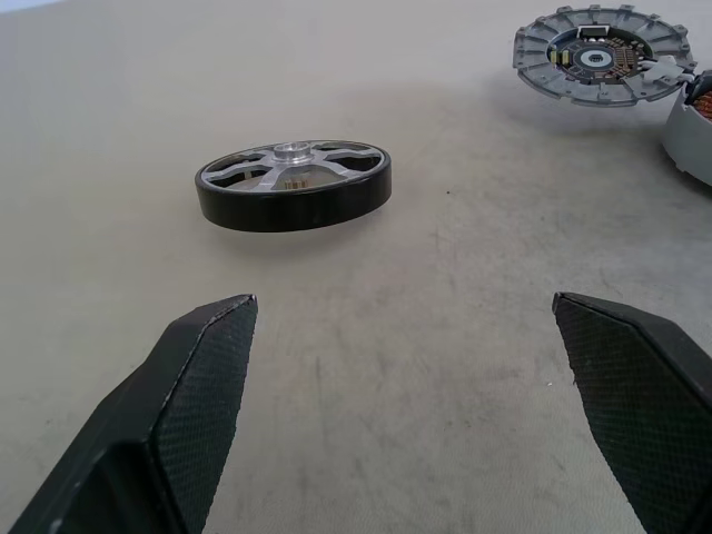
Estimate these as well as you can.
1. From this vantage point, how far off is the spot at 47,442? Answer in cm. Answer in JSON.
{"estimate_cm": 12.8}
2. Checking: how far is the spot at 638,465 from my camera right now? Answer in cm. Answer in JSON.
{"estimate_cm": 7.1}
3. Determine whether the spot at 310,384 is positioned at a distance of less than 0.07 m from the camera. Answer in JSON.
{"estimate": false}
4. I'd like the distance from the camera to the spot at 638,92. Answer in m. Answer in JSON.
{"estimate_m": 0.210}
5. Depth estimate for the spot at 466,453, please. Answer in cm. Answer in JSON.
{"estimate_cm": 12.0}
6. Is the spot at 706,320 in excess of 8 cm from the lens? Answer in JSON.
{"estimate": true}
